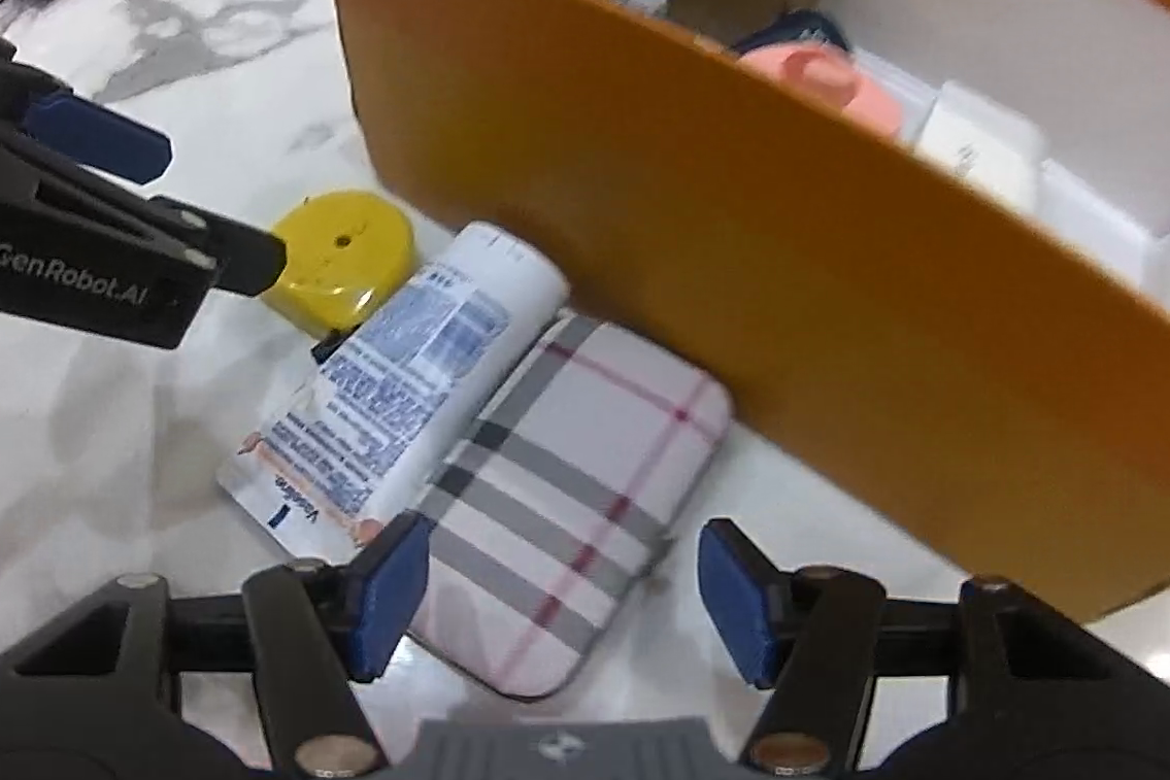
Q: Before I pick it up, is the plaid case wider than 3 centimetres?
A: yep
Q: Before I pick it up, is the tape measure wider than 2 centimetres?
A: yep
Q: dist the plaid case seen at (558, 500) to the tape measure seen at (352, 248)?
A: 10.7 centimetres
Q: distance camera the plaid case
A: 19.1 centimetres
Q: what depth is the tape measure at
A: 23.8 centimetres
